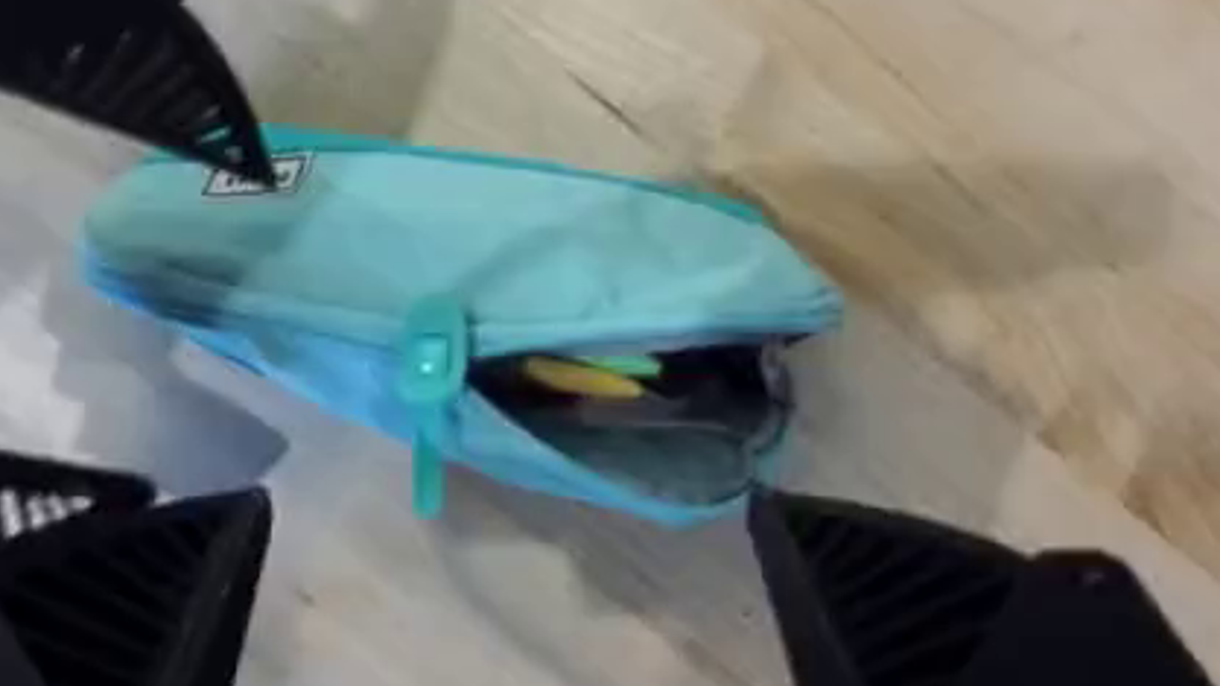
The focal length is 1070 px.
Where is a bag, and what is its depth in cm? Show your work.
Location: (412, 278)
Edges: (95, 284), (786, 379)
Size in the image = √((786 - 95)² + (379 - 284)²) = 697 px
Actual size ≈ 20.9 cm
Depth = focal length · actual size / size in the image = 1070 · 20.9 / 697 = 32.1 cm
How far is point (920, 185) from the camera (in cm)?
34.9
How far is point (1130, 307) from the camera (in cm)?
34.7
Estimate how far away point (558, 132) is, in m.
0.363
